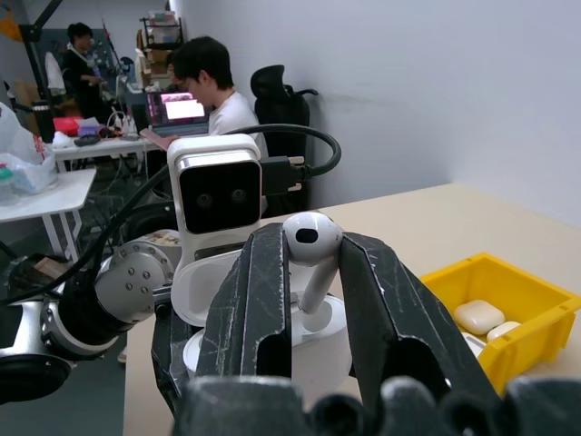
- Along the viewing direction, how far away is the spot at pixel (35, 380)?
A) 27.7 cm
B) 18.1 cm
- A
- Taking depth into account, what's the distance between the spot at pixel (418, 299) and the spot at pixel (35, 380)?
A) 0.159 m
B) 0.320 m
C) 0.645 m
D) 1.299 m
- B
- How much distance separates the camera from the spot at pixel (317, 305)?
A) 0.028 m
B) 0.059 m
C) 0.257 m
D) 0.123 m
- D
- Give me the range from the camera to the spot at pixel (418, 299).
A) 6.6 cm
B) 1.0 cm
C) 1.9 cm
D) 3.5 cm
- A
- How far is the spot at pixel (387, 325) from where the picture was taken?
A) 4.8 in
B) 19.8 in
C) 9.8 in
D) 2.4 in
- D
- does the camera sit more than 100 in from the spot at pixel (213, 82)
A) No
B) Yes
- A
